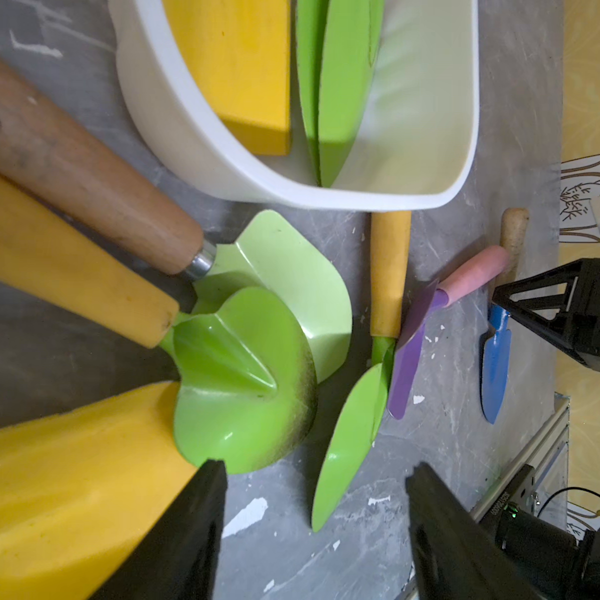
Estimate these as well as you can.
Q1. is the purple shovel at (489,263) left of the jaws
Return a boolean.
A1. false

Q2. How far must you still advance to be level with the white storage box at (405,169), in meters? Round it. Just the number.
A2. 0.13

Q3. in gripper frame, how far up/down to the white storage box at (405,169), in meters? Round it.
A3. up 0.06

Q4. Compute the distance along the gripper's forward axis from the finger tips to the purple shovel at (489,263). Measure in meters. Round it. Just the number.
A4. 0.21

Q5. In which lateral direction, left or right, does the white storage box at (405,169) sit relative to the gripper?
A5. right

